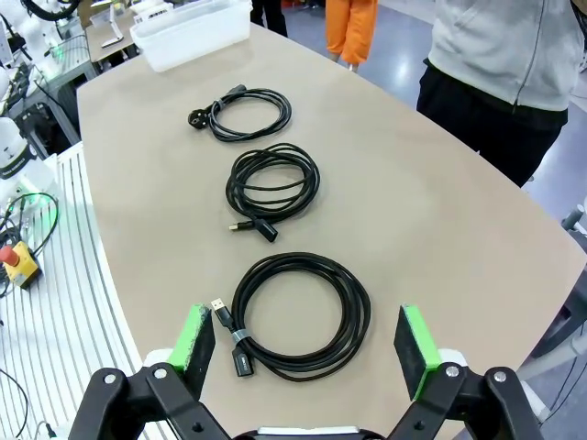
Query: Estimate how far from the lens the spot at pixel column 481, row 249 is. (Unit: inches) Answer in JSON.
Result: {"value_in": 15.8}
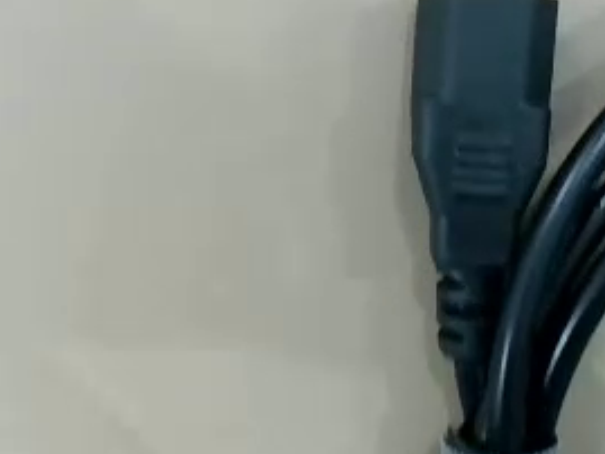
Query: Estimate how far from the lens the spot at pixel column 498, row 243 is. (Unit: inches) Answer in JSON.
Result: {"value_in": 5.0}
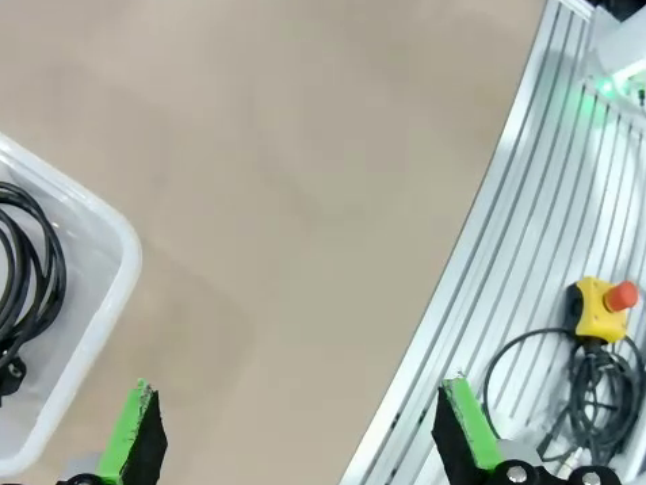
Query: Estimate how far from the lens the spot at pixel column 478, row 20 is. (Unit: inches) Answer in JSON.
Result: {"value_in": 21.7}
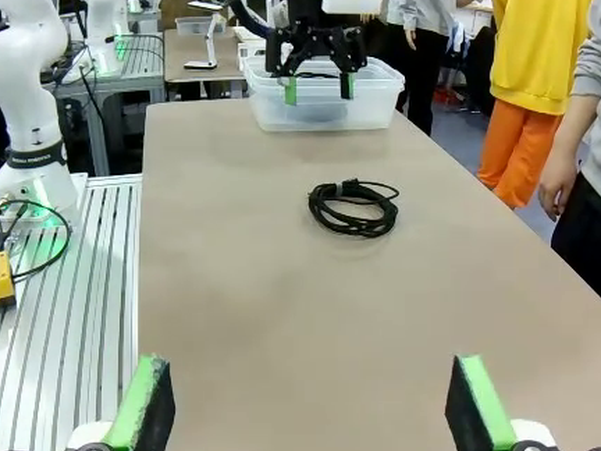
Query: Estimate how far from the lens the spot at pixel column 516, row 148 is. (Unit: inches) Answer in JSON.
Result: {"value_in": 76.8}
